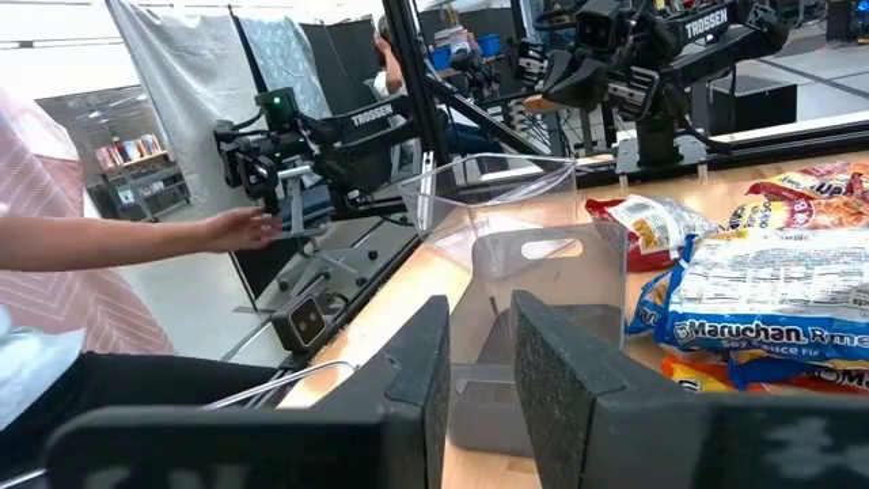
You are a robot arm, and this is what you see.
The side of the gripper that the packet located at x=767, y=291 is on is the right.
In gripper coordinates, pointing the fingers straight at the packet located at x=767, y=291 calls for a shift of 18.9 centimetres to the right and 6.1 centimetres down.
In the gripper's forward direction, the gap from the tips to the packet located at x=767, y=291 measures 13.9 centimetres.
